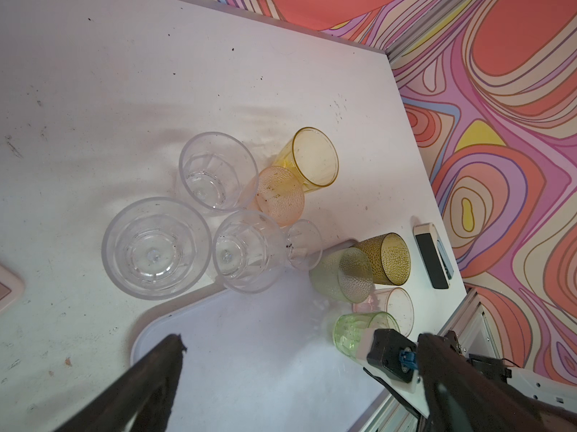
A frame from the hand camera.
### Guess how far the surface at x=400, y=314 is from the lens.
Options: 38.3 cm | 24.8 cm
38.3 cm

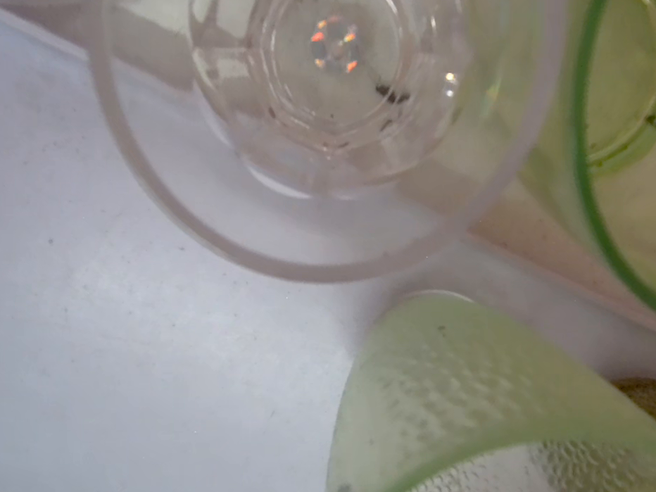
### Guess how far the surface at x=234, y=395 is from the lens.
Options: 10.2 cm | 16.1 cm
16.1 cm

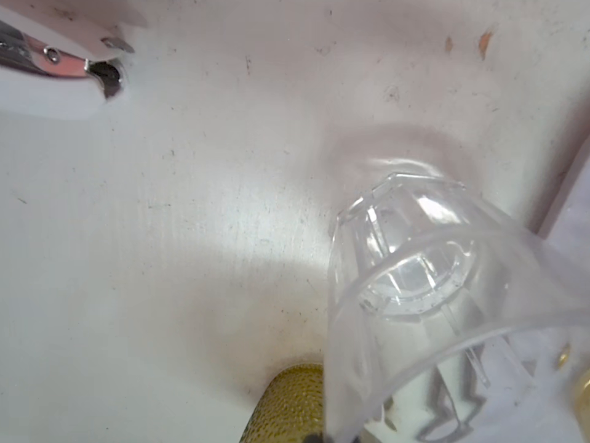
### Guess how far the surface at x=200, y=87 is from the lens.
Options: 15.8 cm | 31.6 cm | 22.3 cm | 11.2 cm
15.8 cm

